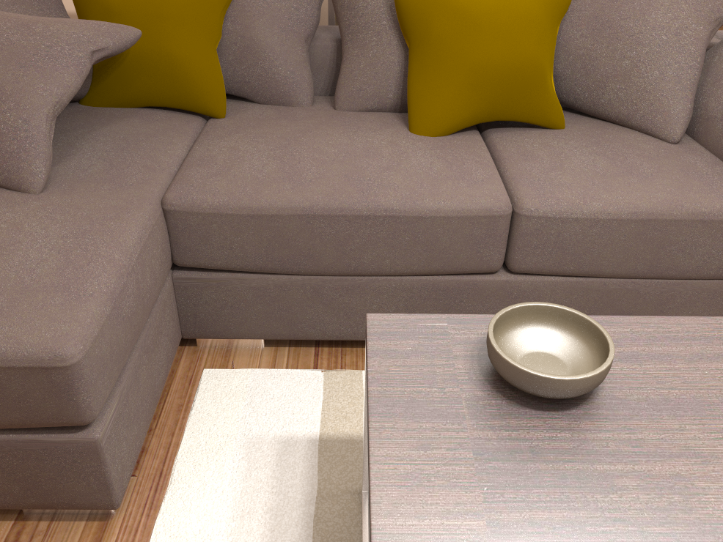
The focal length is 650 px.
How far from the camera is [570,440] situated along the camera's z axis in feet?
3.49

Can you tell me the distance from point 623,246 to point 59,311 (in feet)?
4.89

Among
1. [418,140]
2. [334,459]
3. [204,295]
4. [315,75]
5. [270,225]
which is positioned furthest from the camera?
[315,75]

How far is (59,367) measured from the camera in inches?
50.6

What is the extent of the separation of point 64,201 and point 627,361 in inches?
56.1

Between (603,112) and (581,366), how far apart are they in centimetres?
137

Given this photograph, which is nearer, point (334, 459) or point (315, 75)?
point (334, 459)

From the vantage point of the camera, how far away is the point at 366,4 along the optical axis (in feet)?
7.61

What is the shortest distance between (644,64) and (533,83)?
1.16ft

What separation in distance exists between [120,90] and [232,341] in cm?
100

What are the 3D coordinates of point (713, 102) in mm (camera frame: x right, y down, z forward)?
(1107, -531, 2051)

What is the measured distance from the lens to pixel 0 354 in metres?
1.28

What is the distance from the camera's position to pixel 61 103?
5.88 ft

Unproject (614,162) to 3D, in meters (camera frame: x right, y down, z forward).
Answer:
(0.78, -0.34, 2.01)

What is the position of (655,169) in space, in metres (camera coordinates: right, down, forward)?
(0.89, -0.31, 1.97)

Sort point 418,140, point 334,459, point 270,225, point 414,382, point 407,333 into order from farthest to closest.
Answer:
point 418,140
point 270,225
point 334,459
point 407,333
point 414,382

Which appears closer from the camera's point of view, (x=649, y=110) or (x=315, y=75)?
(x=649, y=110)

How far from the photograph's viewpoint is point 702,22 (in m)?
2.08

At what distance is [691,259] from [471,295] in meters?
0.64

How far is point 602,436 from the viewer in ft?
3.52

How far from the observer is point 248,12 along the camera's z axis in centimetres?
239

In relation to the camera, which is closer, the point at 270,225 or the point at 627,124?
the point at 270,225

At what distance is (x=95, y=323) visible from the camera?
4.52 ft
